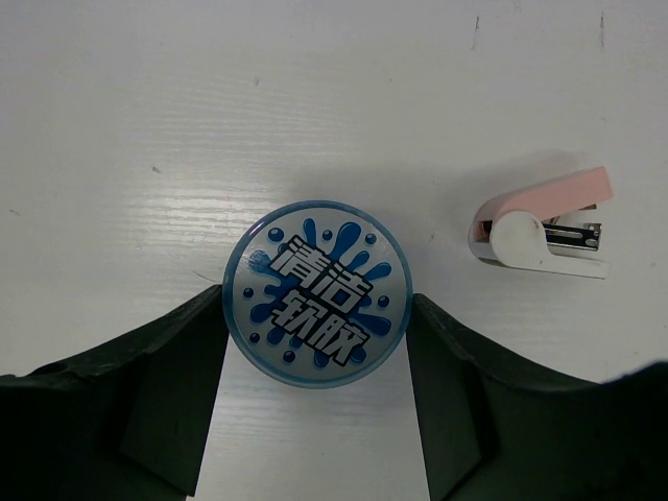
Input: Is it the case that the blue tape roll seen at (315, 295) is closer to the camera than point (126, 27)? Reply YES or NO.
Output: YES.
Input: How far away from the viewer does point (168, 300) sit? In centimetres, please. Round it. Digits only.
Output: 20
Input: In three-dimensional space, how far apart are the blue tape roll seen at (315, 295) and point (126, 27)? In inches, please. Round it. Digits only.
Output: 6
